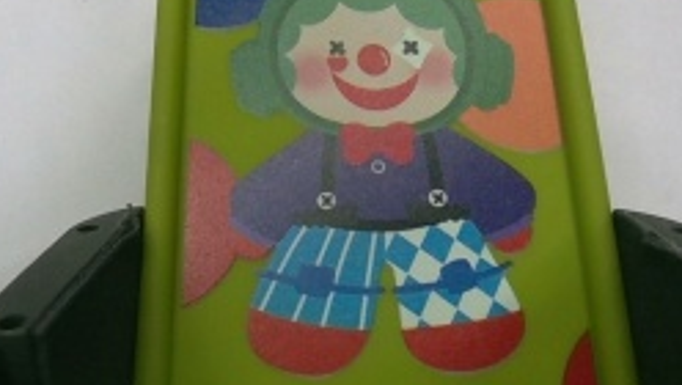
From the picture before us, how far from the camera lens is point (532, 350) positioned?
83 millimetres

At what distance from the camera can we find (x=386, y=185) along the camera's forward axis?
0.292ft

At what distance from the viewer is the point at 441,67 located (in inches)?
3.75

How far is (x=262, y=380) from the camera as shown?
0.264ft

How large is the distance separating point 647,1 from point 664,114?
43 millimetres

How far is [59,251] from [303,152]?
3.7 centimetres

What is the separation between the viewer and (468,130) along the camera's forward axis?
92mm

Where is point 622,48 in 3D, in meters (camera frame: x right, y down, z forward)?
(0.084, -0.043, 0.181)

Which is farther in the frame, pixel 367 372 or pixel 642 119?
pixel 642 119

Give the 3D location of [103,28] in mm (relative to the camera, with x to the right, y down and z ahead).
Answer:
(-71, -49, 177)

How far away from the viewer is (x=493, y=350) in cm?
8.2

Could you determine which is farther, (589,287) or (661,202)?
(661,202)

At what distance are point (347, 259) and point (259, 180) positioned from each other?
0.058ft

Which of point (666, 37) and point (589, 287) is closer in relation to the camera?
point (589, 287)

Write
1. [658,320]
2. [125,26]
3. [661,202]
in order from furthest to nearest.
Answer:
[125,26]
[661,202]
[658,320]

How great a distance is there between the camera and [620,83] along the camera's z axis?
6.87 inches

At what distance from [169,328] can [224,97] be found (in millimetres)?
36

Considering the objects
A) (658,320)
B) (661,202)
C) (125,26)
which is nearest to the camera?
(658,320)

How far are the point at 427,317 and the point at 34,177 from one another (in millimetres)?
118

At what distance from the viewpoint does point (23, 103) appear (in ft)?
0.538

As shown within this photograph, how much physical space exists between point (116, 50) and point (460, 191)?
126 millimetres

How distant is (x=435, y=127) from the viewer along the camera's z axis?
0.092 m

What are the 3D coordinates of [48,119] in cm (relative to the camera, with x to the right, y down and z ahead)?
(-8.0, -2.0, 16.2)
